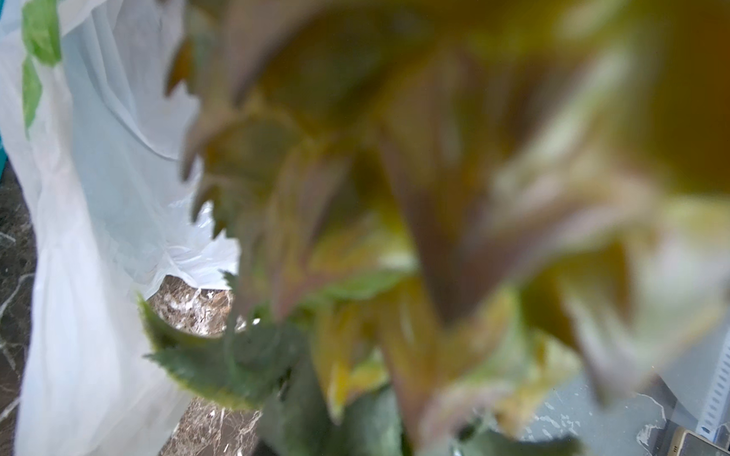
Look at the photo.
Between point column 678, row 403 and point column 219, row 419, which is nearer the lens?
point column 219, row 419
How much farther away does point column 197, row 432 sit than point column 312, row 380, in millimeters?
199
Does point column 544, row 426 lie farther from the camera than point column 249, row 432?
yes
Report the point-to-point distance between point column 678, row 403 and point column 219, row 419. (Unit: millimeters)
620
